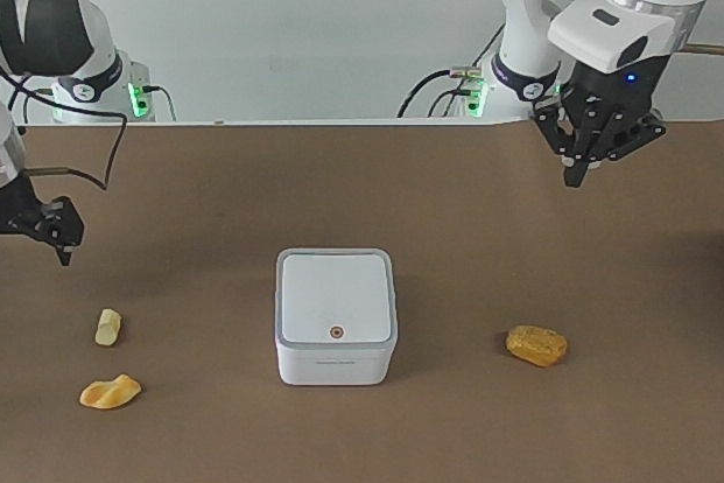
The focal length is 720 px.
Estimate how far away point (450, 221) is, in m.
1.13
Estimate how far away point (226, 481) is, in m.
0.88
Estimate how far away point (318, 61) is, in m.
1.93
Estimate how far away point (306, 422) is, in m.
0.92
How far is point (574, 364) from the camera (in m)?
0.98
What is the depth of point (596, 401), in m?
0.95
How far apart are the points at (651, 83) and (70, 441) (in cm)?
76.6
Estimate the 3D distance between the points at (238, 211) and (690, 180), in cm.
74.4
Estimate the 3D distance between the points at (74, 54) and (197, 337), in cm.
43.8
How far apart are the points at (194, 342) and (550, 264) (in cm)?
53.9
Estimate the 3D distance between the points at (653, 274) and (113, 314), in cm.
78.8
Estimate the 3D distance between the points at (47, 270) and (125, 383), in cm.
24.6
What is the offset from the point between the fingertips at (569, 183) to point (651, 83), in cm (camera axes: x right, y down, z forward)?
2.4, -7.3, -13.3
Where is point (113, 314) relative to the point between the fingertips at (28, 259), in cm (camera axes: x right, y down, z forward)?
7.0, 7.5, 11.9
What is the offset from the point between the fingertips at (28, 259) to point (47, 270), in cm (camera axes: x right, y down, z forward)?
-4.9, 1.5, 19.0
